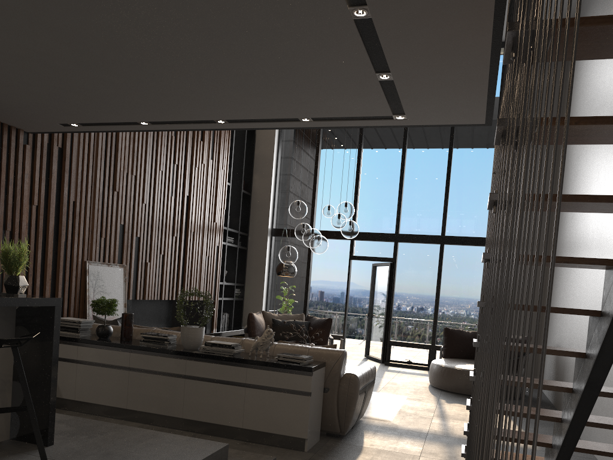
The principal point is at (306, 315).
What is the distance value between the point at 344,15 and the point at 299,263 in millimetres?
8202

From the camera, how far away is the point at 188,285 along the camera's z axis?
27.3ft

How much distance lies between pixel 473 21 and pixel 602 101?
14.4 feet

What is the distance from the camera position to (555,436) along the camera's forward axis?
10.9 ft

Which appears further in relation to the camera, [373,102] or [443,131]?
[443,131]

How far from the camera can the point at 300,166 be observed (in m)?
10.7

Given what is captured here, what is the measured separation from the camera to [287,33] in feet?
9.02

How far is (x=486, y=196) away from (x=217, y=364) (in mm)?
7036

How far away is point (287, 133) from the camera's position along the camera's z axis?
10.7 metres

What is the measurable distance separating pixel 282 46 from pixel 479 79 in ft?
3.91

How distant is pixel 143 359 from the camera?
15.4ft

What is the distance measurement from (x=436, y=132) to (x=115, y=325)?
7205 millimetres

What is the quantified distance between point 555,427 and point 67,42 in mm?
3776

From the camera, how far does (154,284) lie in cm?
746

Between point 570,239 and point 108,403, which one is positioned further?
point 570,239

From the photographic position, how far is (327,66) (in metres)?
3.10

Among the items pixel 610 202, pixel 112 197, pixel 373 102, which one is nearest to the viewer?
pixel 610 202

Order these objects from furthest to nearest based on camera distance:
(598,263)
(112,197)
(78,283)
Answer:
(112,197) → (78,283) → (598,263)

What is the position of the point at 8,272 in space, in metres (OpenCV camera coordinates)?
(-1.73, -0.25, 3.04)

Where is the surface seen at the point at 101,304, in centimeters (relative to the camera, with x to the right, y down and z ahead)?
(-195, -10, 499)

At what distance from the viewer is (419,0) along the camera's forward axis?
2.35m

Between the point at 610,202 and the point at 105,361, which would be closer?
the point at 610,202

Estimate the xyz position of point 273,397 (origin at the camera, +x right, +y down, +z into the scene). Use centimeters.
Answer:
(-27, 68, 433)
